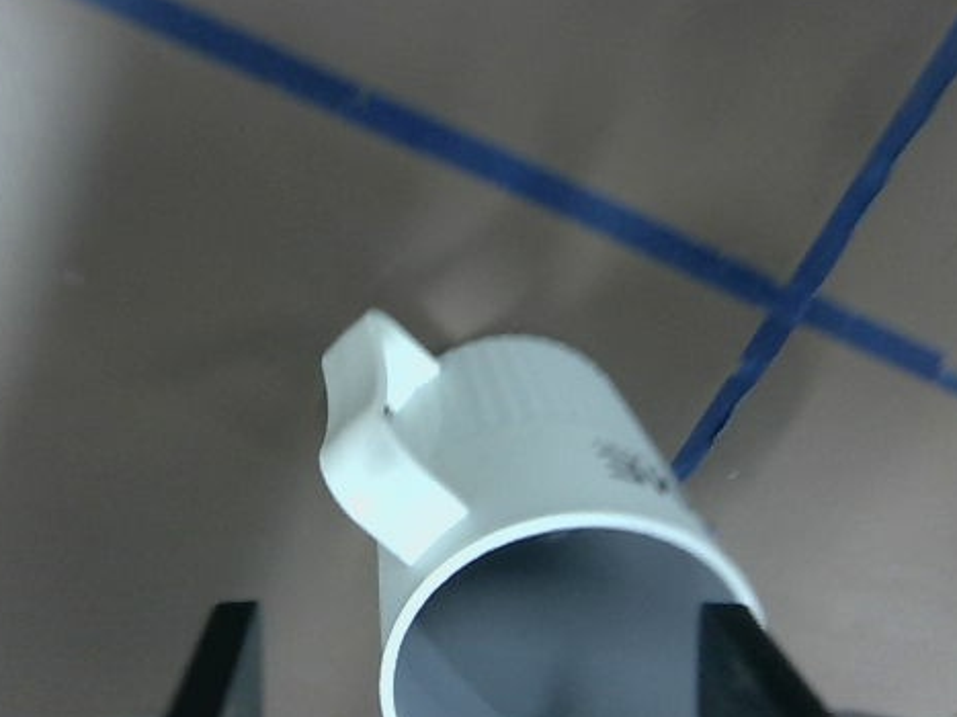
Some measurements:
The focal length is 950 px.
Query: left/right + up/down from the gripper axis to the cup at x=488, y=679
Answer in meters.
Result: 0.010 right, then 0.049 down
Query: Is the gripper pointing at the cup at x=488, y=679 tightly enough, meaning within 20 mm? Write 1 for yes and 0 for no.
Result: 0
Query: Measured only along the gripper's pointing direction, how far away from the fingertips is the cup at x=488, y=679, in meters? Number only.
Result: 0.082
